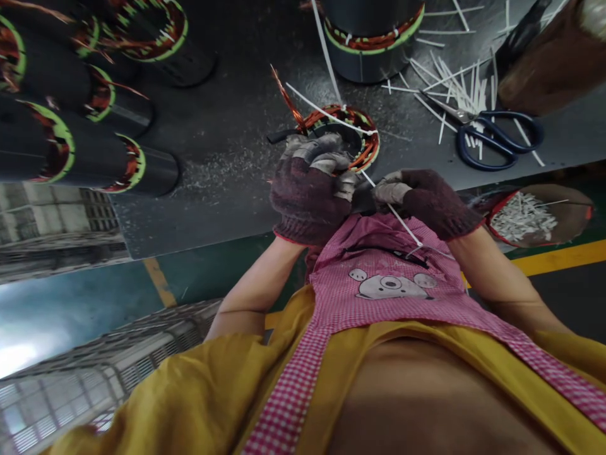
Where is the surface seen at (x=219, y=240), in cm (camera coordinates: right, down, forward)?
(-14.5, 3.0, 39.6)

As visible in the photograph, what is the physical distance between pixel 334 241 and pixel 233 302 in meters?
0.280

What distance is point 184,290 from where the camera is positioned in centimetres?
157.8

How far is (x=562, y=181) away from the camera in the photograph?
0.555 metres

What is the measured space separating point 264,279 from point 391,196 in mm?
216

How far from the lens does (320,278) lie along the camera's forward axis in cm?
34.6

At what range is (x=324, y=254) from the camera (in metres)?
0.489

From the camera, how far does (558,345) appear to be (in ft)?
0.458

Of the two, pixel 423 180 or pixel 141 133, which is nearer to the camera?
pixel 423 180

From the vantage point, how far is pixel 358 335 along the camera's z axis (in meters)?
0.181

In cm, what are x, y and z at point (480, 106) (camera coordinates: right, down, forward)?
(24.8, -22.6, 23.2)

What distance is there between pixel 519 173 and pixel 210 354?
43.7 centimetres

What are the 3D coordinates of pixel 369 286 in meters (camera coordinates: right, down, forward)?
(0.112, 0.133, 0.320)

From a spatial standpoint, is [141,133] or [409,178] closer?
[409,178]

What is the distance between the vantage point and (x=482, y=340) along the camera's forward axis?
150 mm

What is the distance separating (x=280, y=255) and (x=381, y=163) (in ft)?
0.768

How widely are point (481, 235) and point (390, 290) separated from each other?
0.590 feet

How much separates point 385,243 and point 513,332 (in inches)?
11.74

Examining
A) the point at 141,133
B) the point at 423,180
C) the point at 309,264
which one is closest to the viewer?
the point at 423,180

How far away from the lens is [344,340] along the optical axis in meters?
0.178

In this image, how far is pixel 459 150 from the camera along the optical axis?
0.799 feet

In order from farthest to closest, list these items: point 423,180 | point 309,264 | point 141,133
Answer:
point 309,264 > point 141,133 > point 423,180

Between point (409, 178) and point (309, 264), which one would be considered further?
point (309, 264)
